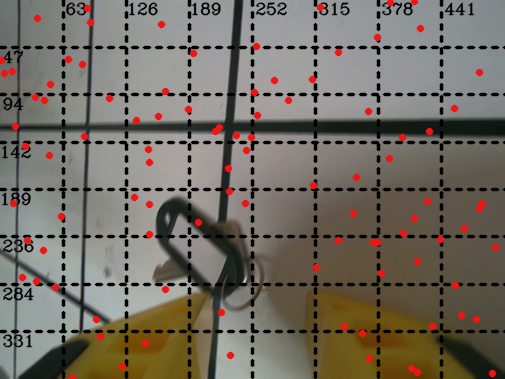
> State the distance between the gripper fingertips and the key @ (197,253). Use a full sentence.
The Euclidean distance from the gripper fingertips to the key @ (197,253) is 1.4 in.
